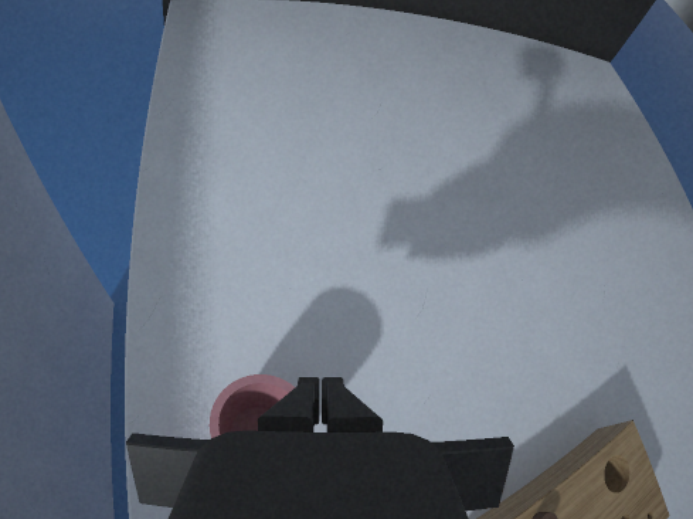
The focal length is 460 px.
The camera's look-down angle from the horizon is 60°.
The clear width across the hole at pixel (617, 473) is 2.5 cm.
